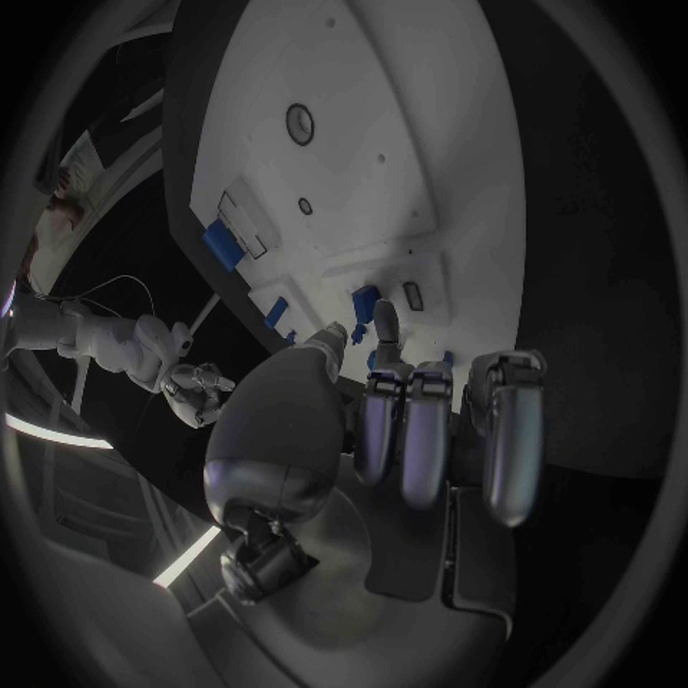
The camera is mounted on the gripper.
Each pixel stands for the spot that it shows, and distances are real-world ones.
What's the spatial distance between point x=291, y=285 and point x=222, y=148? Round it. Answer in a sentence.
As the crow flies, point x=291, y=285 to point x=222, y=148 is 16 centimetres.
Quick one: depth of point x=450, y=235? Round it. Answer in a sentence.
From the lens, point x=450, y=235 is about 10 centimetres away.
How far off is point x=240, y=182 from whoever took this picture? Round it. Answer in a sentence.
From where the picture was taken, point x=240, y=182 is about 15 centimetres away.
How far does point x=361, y=281 lie from the point of view of this shot? Round it. Answer in a sentence.
Along the camera's viewing axis, point x=361, y=281 is 17 centimetres out.
camera to point x=195, y=288 distance pls
Round it. Answer in a sentence.
The depth at point x=195, y=288 is 125 centimetres.
Looking at this photo, what's the depth of point x=291, y=285? Round it. Answer in a sentence.
From the lens, point x=291, y=285 is about 25 centimetres away.
